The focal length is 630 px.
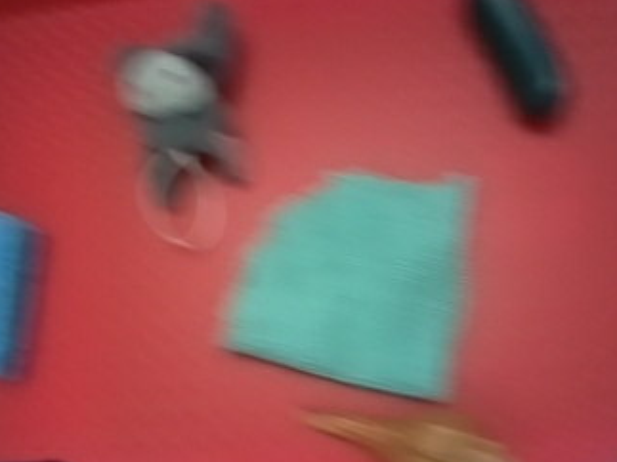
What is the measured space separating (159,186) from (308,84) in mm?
87

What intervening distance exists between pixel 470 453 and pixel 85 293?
7.64 inches

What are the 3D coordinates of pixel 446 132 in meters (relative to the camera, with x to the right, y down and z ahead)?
(0.065, -0.047, 0.298)

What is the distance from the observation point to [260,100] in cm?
31.2

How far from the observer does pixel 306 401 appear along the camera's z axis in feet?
0.923

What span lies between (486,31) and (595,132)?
0.228 ft

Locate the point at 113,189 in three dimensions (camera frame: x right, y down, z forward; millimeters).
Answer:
(-95, -20, 312)

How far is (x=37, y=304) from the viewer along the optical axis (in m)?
0.304

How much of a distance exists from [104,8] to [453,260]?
0.721 ft

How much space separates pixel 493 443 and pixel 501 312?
0.058 metres

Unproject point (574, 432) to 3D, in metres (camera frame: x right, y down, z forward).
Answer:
(0.117, 0.088, 0.266)

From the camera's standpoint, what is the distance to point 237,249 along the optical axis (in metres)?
0.299

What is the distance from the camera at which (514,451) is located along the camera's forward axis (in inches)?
10.50

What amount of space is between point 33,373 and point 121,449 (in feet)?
0.187

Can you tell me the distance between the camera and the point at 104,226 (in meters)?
0.309

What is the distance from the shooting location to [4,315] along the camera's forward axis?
0.959ft

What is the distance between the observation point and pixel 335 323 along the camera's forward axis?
280 millimetres

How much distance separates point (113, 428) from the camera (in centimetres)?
28.9
